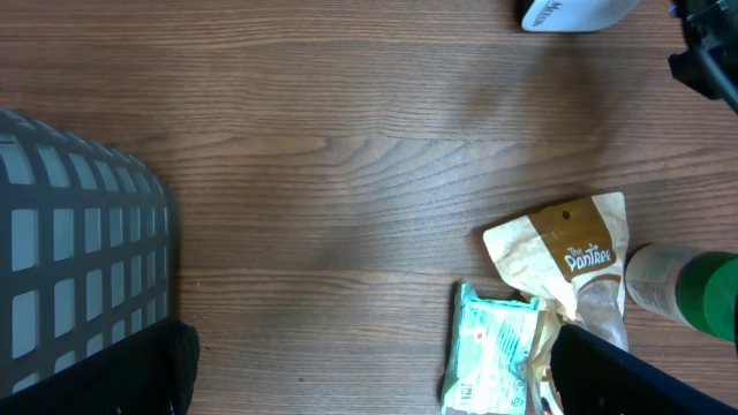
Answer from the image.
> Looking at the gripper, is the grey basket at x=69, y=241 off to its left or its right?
Left
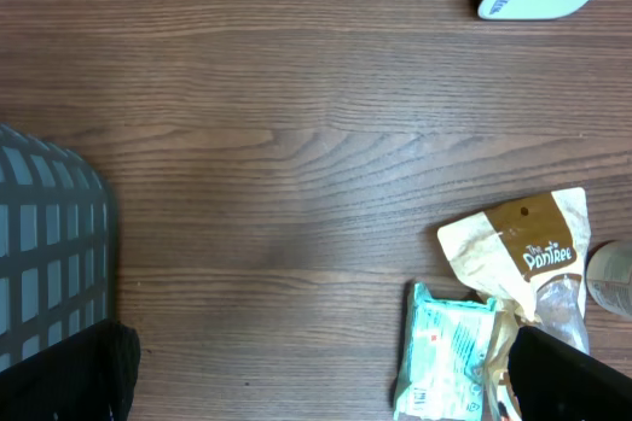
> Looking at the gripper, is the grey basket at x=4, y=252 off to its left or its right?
Left
